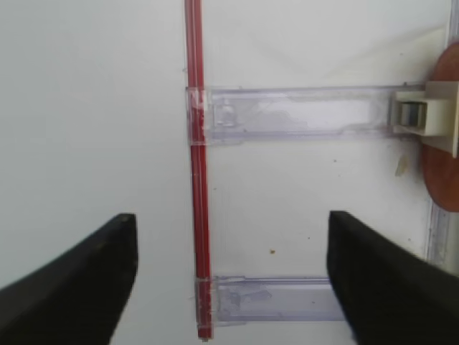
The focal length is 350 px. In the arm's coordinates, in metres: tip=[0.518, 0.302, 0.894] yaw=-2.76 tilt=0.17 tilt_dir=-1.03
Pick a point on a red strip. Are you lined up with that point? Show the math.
Red strip: at (195, 165)
Going straight down, the gripper lands at: (235, 158)
Gap right in the picture ≈ -0.028 m
Gap up in the picture ≈ -0.006 m
Picture right, in the arm's axes = (cos(yaw), sin(yaw)) = (cos(-2.76), sin(-2.76)) = (-0.928, -0.372)
Picture up, in the arm's axes = (-sin(yaw), cos(yaw)) = (0.372, -0.928)
Move = gap right * picture right + gap up * picture up = -0.028 * (-0.928, -0.372) + (-0.006) * (0.372, -0.928) = (0.024, 0.016) m
Target = tip + move = (0.518, 0.302) + (0.024, 0.016) = (0.542, 0.318) m
Length of the move = sqrt(0.024^2 + 0.016^2) = 0.029 m
Lined up (within 0.02 m)? 0.029 >= 0.02, so no
